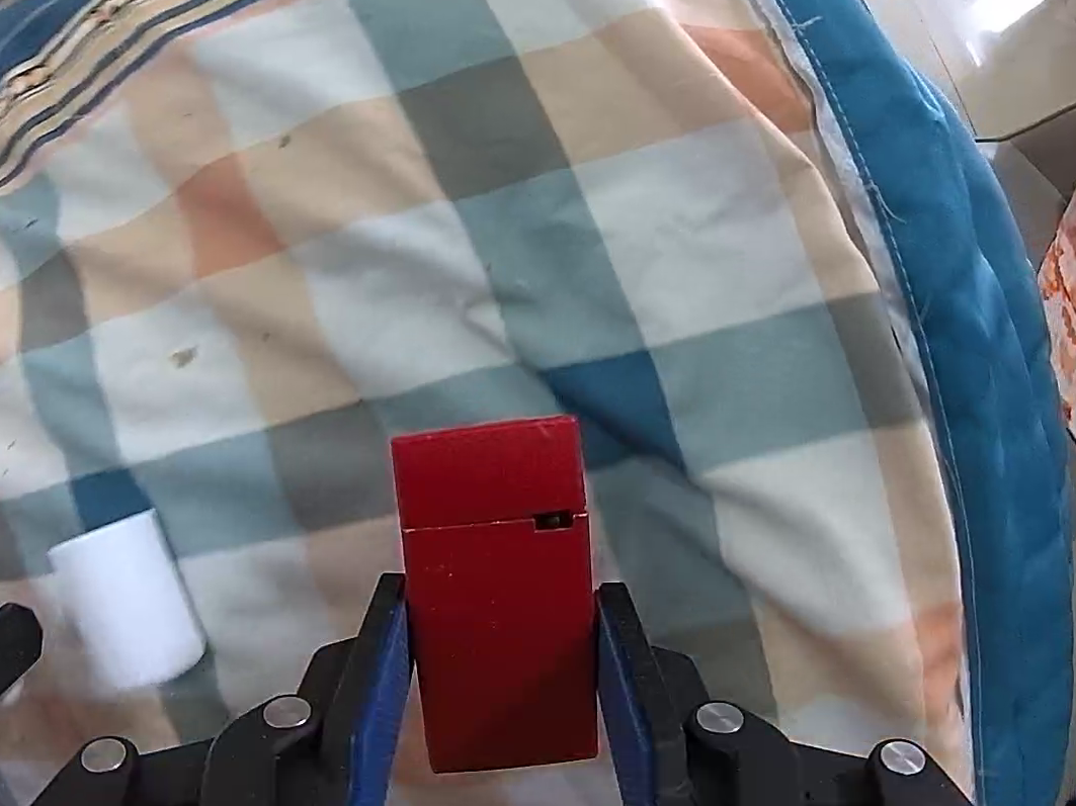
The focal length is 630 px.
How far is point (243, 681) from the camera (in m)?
0.150
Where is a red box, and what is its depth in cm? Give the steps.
Location: (497, 589)
Opposite edges: (406, 604), (596, 586)
Size in the image = sqrt((596 - 406)^2 + (604 - 586)^2) = 191 px
Physical size: about 3.3 cm
Distance = focal length * physical size / size in the image = 630 * 3.3 / 191 = 10.9 cm
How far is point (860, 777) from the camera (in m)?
0.063
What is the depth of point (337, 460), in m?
0.141
